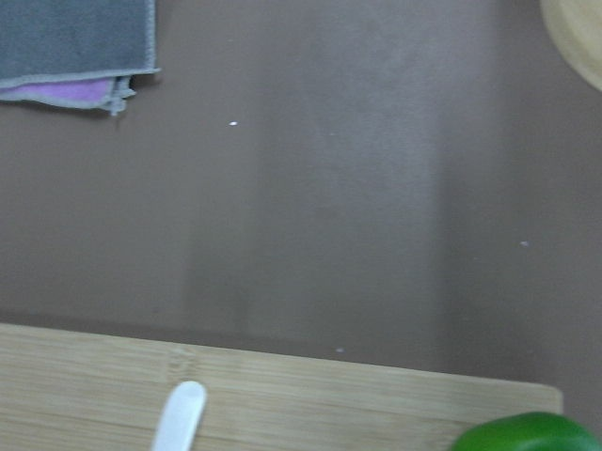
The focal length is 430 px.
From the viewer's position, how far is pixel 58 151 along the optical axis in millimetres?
281

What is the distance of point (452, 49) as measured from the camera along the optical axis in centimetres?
27.3

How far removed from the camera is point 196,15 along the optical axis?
11.67 inches

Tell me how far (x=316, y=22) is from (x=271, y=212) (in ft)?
0.44

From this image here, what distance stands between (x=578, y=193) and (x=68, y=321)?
0.993 feet

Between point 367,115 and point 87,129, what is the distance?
181 millimetres

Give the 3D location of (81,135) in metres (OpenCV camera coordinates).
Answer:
(-0.144, -0.058, 0.282)

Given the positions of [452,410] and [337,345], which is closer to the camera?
[452,410]

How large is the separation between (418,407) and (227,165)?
6.76 inches

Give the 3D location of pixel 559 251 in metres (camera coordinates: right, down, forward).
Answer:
(0.141, 0.015, 0.239)

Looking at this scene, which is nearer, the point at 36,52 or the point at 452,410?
the point at 452,410

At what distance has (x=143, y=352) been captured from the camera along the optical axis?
0.759 feet

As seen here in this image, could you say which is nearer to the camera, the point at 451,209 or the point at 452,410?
the point at 452,410

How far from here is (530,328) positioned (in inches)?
9.10

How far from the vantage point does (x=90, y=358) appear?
0.765 feet

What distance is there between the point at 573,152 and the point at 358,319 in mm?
157

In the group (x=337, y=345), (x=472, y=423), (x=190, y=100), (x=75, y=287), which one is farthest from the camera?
(x=190, y=100)

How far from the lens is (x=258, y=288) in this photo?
0.25 metres

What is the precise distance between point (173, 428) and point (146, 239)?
10.8cm

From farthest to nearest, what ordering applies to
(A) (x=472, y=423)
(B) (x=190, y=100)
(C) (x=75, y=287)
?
1. (B) (x=190, y=100)
2. (C) (x=75, y=287)
3. (A) (x=472, y=423)

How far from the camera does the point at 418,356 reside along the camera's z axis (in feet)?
0.76

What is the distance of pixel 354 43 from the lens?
11.05 inches

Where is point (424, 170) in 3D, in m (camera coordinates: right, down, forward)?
(0.072, -0.032, 0.256)
